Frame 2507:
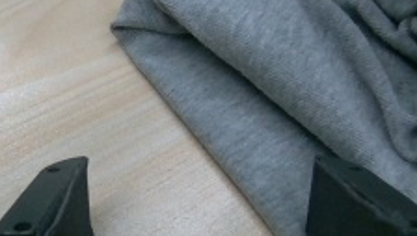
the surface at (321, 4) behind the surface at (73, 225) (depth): 0.06m
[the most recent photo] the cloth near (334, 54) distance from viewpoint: 0.13m
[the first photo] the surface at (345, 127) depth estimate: 0.10m
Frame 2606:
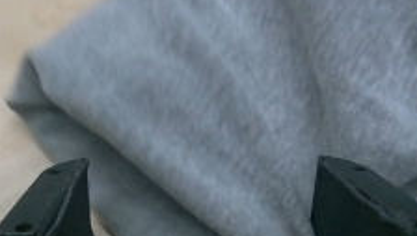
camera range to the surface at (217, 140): 0.11m
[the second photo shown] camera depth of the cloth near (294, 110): 0.12m
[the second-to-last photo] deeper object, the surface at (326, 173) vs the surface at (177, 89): the surface at (177, 89)
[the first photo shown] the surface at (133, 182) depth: 0.11m
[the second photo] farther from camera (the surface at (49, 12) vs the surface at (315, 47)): the surface at (49, 12)
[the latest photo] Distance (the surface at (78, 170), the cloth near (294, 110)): 0.07m
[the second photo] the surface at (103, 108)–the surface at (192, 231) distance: 0.04m
